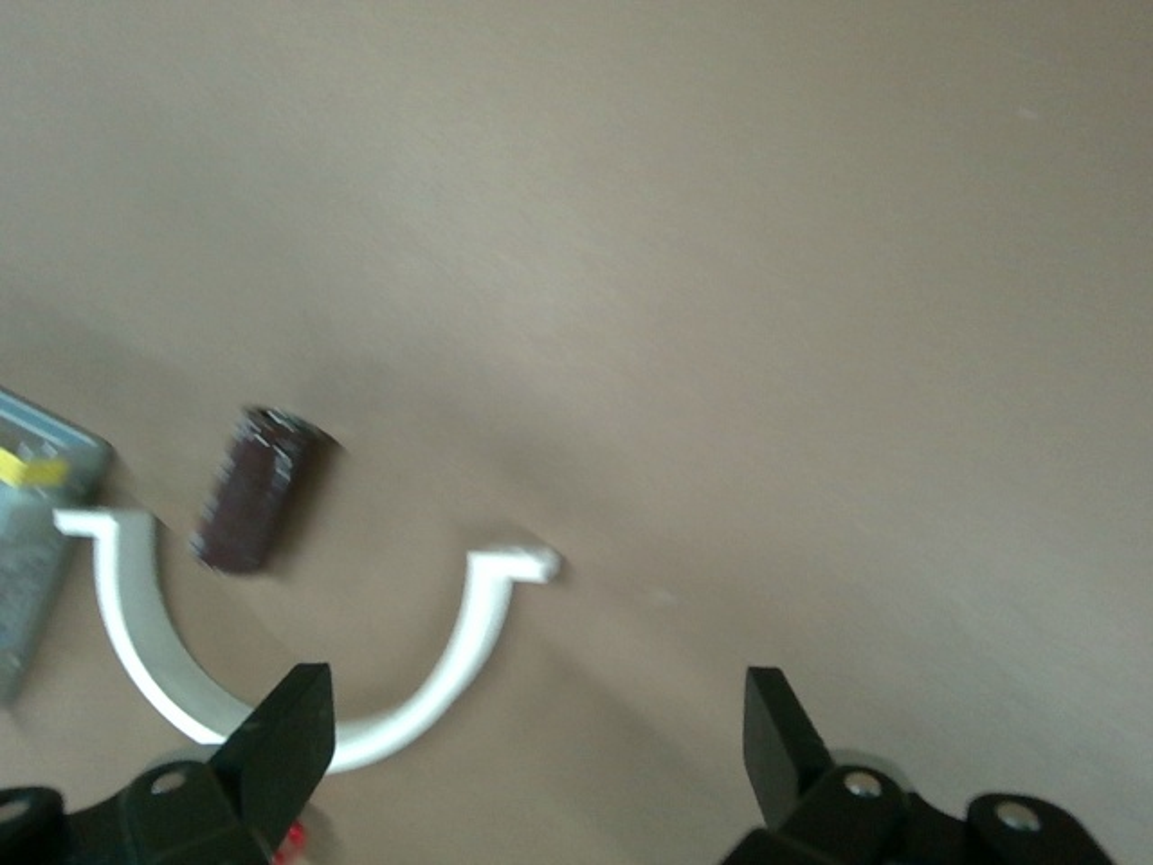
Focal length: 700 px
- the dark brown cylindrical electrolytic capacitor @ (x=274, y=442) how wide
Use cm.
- about 2.7 centimeters
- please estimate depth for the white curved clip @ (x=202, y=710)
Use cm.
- about 27.5 centimeters
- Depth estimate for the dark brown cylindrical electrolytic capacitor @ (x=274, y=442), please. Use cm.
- about 26.4 centimeters
